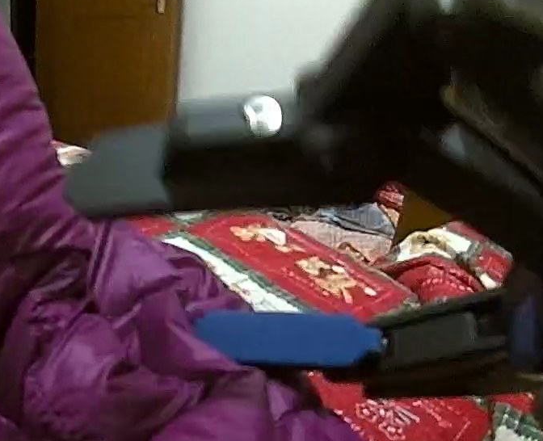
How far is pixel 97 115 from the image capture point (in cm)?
231.7

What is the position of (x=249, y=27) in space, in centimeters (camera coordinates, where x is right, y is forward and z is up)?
(-3.7, 188.3, 77.0)

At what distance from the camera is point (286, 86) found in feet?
6.089

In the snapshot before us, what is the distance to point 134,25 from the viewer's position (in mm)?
2071

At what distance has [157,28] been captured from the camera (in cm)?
201.6

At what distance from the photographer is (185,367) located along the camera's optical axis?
0.356 feet

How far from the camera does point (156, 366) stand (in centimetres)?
11.0

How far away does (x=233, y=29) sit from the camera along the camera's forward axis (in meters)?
1.929

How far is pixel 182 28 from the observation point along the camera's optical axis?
2.057 m

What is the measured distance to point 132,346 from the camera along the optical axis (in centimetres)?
11.3
